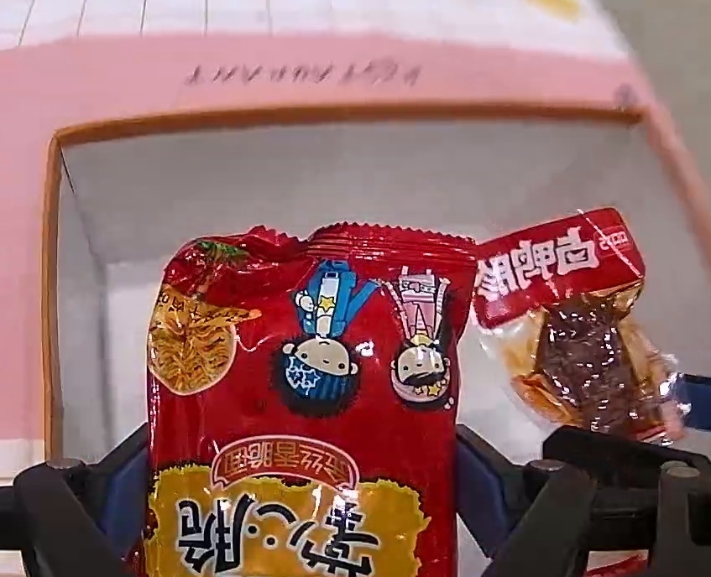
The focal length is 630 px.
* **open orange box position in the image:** column 342, row 119
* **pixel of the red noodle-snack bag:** column 305, row 400
